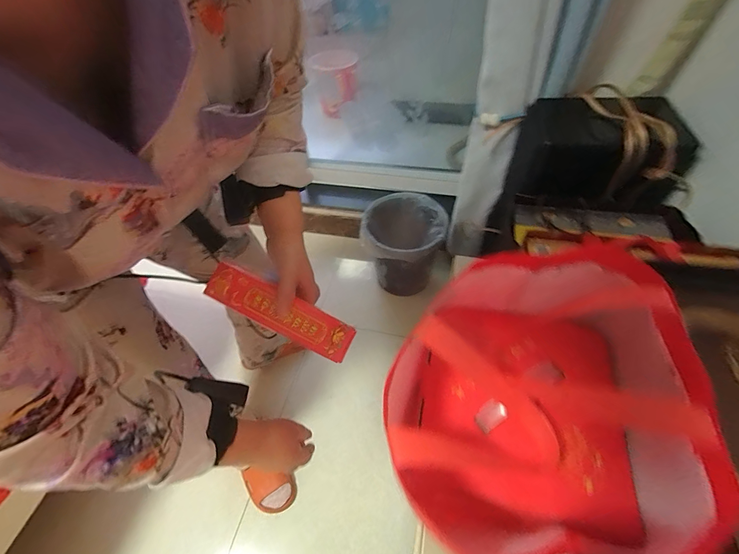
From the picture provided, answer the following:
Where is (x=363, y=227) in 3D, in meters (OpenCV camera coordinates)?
(-0.018, -0.153, 1.014)

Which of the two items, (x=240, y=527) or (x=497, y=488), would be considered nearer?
(x=497, y=488)

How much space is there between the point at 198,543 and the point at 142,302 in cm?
62.3

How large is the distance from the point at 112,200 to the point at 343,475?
85.1cm

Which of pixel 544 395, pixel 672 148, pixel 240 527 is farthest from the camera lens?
pixel 240 527

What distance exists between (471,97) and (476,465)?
1.374 m

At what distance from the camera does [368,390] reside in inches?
37.66

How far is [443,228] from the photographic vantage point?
976 millimetres

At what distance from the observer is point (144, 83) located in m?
0.193

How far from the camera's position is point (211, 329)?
117.3 cm

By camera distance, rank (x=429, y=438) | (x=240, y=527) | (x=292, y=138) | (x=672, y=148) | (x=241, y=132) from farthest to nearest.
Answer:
(x=240, y=527), (x=672, y=148), (x=292, y=138), (x=241, y=132), (x=429, y=438)

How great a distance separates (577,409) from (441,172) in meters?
0.974

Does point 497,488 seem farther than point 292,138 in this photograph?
No

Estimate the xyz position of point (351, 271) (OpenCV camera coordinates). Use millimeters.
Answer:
(-100, -31, 1803)

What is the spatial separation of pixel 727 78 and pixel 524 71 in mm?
346

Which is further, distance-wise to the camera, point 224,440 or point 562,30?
point 562,30

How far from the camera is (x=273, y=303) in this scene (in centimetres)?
42.3

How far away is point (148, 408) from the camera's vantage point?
292 millimetres

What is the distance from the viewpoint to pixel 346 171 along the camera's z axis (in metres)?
1.309

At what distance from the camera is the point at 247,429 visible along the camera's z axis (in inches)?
15.41

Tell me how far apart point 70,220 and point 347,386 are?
85.4 centimetres

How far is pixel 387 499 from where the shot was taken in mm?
812

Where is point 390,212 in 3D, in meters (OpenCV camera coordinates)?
(0.072, -0.220, 1.115)
